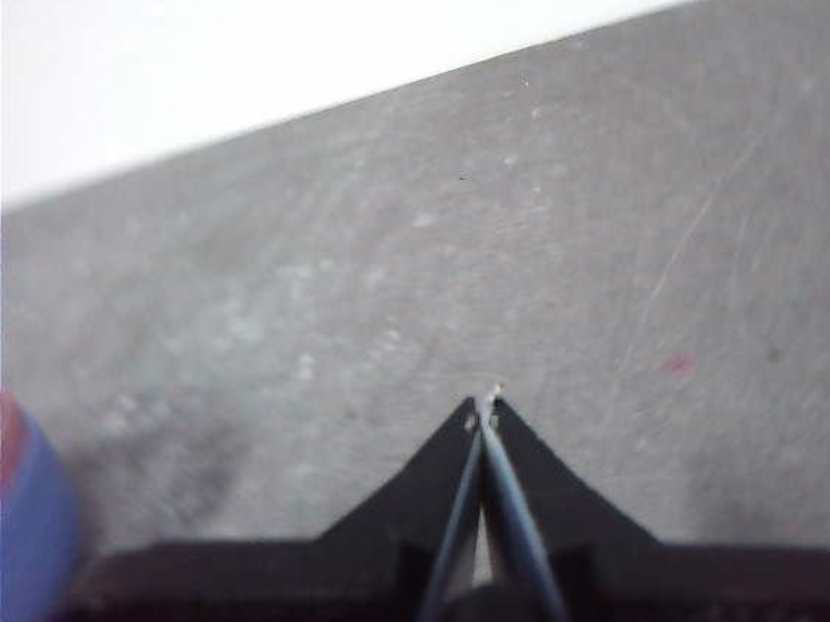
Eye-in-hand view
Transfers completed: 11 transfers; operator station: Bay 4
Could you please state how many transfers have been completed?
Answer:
A total of 11 transfers have been completed.
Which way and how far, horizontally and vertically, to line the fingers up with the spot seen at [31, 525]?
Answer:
16.5 cm to the left, 9.8 cm down
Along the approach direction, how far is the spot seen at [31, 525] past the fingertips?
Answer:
~8.0 cm
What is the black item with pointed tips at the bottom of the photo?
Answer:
It is a gripper, with its two jaws meeting near the tips.
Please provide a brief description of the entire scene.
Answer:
The photo shows a scuffed grey surface with a bright white area beyond its slanted upper edge. A dark gripper reaches in from the bottom, and a curved blue object with a reddish part is partly visible at the left edge.
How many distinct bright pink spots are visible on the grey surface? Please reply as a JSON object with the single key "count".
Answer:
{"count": 1}
